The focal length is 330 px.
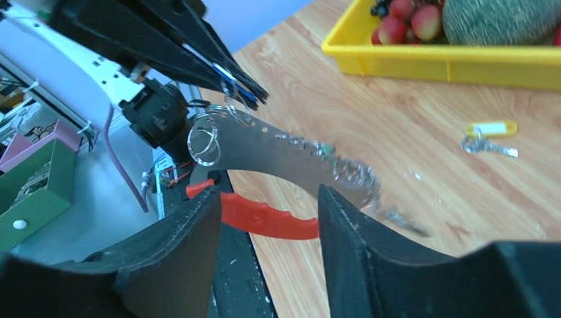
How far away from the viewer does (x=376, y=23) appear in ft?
1.896

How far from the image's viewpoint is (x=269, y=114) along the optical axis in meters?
0.565

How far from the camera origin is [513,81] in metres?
0.384

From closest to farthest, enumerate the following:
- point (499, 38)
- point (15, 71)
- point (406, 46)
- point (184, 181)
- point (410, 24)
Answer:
point (499, 38) < point (406, 46) < point (410, 24) < point (184, 181) < point (15, 71)

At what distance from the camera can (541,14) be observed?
33.7 cm

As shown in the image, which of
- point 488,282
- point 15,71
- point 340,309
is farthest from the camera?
point 15,71

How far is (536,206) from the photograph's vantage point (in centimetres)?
31.1

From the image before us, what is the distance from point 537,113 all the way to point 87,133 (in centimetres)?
86.5

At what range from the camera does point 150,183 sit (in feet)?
1.925

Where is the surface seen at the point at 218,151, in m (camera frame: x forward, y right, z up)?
(0.199, -0.038, 0.004)

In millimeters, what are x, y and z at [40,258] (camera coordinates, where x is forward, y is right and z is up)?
(597, -449, -186)

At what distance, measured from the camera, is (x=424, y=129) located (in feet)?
1.354

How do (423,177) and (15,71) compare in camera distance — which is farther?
(15,71)

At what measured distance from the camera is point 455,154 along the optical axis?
37.6 cm

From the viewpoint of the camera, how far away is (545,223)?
0.301 meters

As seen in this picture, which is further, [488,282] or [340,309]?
[340,309]

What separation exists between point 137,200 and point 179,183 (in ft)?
0.299

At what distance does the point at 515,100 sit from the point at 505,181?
11.2 centimetres

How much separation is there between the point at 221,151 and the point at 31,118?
2.588 ft

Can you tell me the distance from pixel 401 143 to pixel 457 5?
0.549ft

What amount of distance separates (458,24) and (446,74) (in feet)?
0.209

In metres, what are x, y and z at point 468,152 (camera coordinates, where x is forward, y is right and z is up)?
(0.371, 0.209, 0.007)

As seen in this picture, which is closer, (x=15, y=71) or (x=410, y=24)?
(x=410, y=24)
